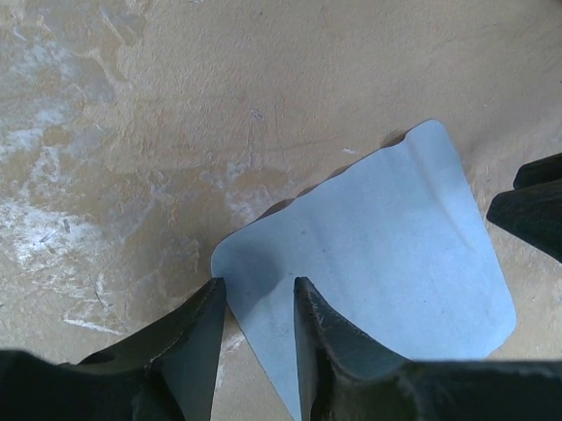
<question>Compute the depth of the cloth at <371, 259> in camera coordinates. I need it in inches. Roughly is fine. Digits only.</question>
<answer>7</answer>
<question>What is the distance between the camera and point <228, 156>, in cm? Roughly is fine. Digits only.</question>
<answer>15</answer>
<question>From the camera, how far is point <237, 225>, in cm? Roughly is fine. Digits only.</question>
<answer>15</answer>
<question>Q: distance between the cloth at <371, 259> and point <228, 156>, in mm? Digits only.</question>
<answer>82</answer>
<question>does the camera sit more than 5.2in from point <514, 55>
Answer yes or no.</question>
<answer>Yes.</answer>
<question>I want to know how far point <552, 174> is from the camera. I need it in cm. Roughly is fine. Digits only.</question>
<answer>15</answer>
